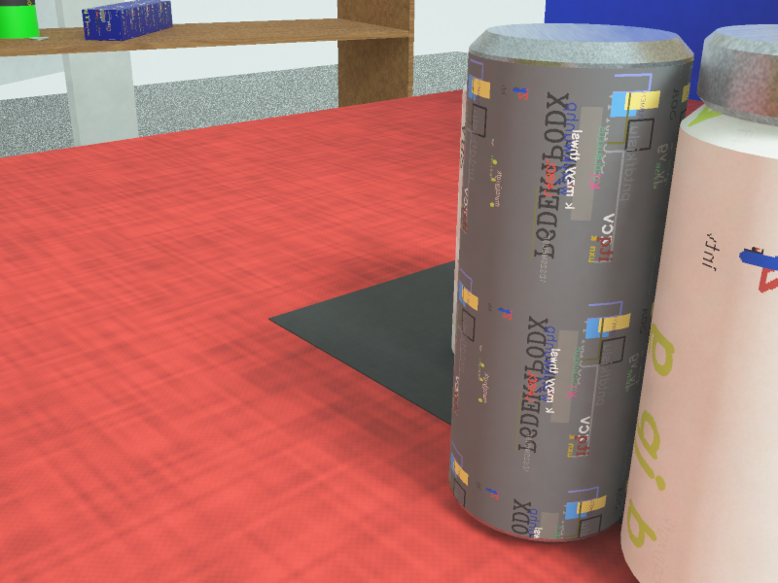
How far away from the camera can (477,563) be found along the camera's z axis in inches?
8.90

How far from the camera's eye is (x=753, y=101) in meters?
0.159

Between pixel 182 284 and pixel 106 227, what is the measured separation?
0.345ft

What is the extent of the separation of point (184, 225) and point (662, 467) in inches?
13.96

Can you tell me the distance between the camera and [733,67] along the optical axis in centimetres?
16.2

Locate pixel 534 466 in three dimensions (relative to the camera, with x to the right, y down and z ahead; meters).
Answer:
(0.038, 0.046, 0.219)

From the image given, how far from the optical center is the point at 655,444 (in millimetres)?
197

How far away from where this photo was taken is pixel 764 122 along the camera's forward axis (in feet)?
0.525

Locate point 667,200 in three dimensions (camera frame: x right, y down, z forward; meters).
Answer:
(0.067, -0.022, 0.201)

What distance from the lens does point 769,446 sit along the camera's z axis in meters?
0.174

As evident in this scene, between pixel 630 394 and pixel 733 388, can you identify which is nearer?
pixel 733 388

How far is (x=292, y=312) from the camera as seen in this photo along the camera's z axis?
1.231ft

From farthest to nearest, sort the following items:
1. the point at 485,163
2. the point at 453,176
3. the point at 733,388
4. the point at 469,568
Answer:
the point at 453,176 → the point at 469,568 → the point at 485,163 → the point at 733,388

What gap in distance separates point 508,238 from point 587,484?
71 mm

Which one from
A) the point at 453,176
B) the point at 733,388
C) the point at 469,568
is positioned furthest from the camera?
the point at 453,176

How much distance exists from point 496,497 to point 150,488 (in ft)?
0.346

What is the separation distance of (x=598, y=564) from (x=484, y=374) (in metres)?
0.061

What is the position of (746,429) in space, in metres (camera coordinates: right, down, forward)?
(0.075, 0.029, 0.175)

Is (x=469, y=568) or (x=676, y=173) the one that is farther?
(x=469, y=568)

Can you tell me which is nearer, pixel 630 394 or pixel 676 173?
pixel 676 173

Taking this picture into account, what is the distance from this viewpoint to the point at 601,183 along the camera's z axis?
18.9 centimetres

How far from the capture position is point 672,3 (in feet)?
2.982
